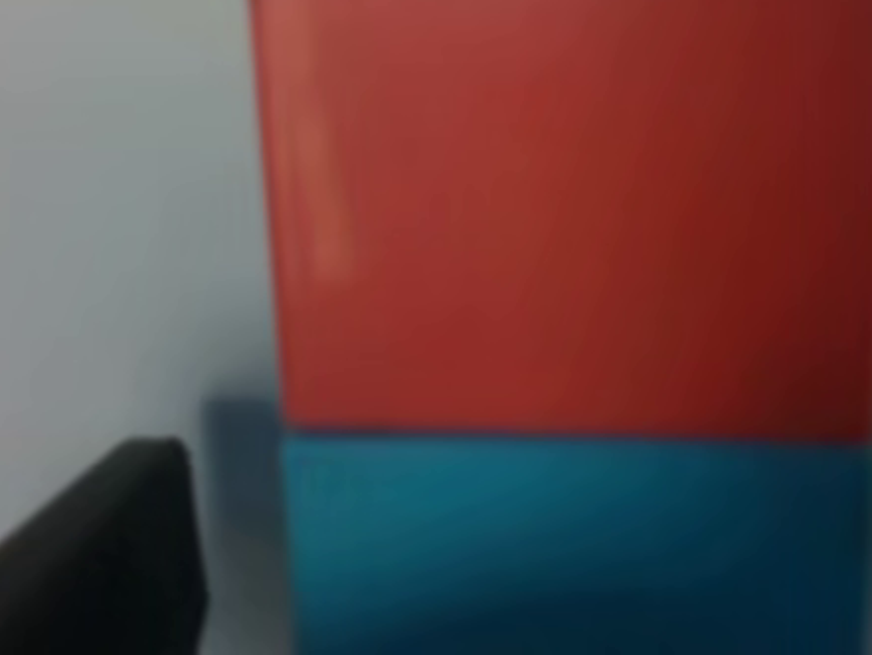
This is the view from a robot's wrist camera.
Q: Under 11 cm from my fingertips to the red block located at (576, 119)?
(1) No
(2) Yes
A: (2) Yes
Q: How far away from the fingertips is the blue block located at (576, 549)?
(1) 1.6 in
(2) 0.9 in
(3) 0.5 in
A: (2) 0.9 in
